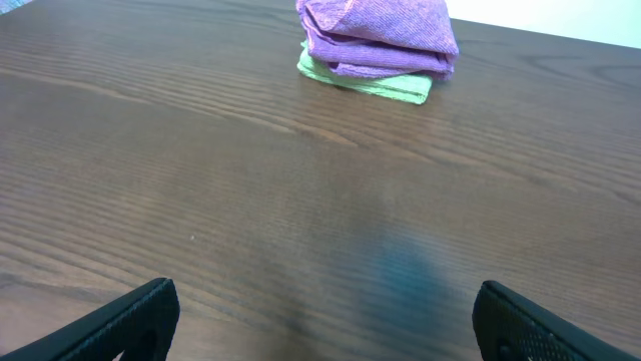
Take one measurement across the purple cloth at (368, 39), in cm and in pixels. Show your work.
Physical size ≈ 14.3 cm
Opposite edges: (307, 39), (454, 39)
Size in pixels = 454 - 307 = 147 px
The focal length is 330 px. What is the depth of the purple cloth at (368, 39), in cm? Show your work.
Distance from the camera = focal length * physical size / size in pixels = 330 * 14.3 / 147 = 32.1 cm
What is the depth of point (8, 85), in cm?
34.0
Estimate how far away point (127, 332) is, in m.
0.073
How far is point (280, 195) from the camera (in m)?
0.270
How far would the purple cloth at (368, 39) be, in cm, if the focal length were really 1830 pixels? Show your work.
Distance from the camera = focal length * physical size / size in pixels = 1830 * 14.3 / 147 = 178.0 cm
